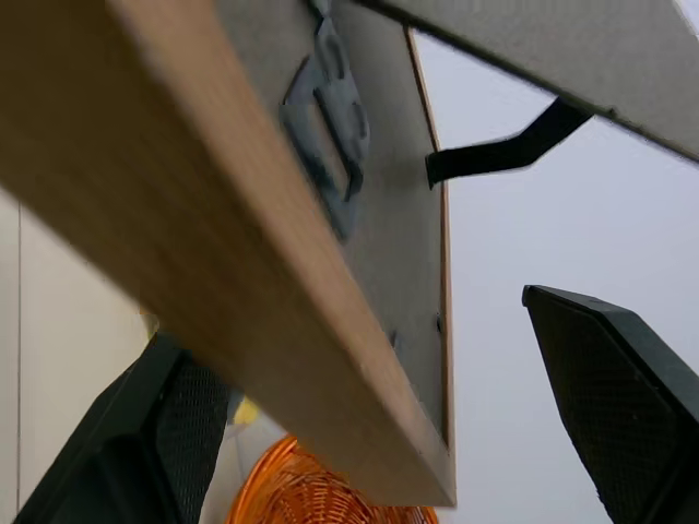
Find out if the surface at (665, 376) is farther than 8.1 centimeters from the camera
no

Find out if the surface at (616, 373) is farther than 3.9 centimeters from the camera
yes

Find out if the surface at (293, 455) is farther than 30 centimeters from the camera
yes

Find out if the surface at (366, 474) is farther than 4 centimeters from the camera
yes

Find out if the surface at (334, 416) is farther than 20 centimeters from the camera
no

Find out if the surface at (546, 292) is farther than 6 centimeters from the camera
yes

